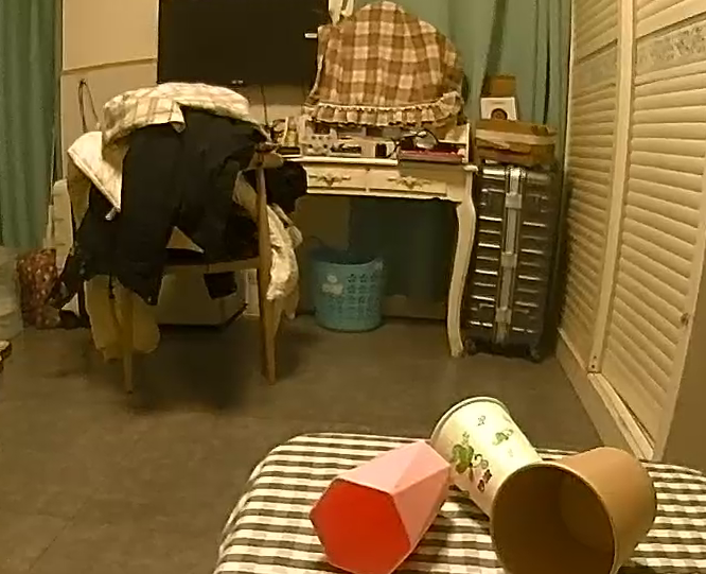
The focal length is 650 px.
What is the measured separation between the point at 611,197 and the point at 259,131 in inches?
41.27

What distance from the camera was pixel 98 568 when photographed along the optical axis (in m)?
1.08

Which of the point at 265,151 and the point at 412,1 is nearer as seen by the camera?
the point at 265,151

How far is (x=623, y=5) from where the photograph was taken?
175.7 centimetres

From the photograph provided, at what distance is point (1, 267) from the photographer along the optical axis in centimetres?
248.2

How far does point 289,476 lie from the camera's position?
48.6 centimetres

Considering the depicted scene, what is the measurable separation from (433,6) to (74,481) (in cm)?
224.7

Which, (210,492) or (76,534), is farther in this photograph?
(210,492)

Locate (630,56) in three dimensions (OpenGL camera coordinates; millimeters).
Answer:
(824, 745, -1784)

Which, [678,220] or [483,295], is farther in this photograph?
[483,295]

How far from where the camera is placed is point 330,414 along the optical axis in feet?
6.03

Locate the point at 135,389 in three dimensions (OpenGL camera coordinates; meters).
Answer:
(-0.690, -0.307, -1.974)

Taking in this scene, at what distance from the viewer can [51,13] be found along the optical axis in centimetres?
281.6

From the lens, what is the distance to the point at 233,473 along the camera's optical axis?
4.855 feet

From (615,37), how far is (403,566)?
1.98m

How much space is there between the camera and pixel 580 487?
36.7 centimetres

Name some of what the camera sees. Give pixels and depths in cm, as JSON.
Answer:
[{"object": "brown paper cup", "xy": [570, 518], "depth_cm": 36.9}, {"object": "wardrobe", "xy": [680, 185], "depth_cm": 141.0}, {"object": "white printed cup", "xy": [480, 454], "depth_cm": 43.1}, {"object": "red faceted cup", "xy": [377, 508], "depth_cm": 35.4}]

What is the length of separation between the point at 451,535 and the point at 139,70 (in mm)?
2849
